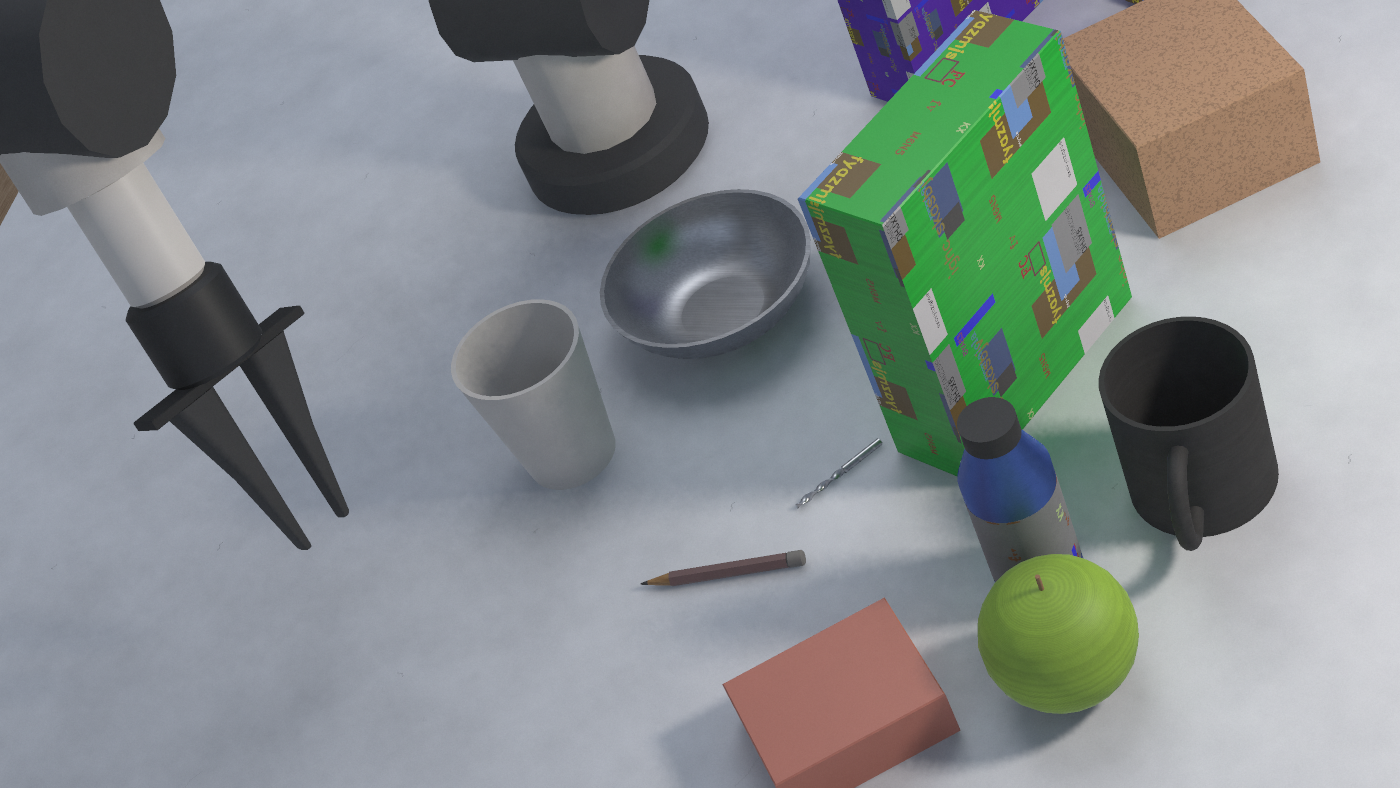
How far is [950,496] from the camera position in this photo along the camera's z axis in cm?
125.9

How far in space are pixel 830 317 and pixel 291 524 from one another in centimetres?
36.2

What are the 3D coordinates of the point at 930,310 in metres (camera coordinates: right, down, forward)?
(0.121, -0.044, 1.173)

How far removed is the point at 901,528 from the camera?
4.117ft

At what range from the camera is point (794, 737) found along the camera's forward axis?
3.734 feet

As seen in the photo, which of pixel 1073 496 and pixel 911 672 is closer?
pixel 911 672

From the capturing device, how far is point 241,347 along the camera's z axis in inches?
47.39

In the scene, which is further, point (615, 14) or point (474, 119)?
point (474, 119)

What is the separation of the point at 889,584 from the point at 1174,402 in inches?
7.26

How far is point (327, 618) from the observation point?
1.354 metres

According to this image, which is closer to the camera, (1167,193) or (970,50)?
(970,50)

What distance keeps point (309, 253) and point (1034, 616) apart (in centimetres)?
71.9

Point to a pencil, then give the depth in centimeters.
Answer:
[730,569], 126.5 centimeters

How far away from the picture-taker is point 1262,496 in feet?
3.861

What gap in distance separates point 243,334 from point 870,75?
505mm

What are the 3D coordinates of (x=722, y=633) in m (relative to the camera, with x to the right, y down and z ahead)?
(0.013, 0.133, 1.245)

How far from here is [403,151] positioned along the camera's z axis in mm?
1664

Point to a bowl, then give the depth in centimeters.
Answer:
(707, 274), 145.0 centimeters

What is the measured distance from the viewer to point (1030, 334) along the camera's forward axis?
4.101ft
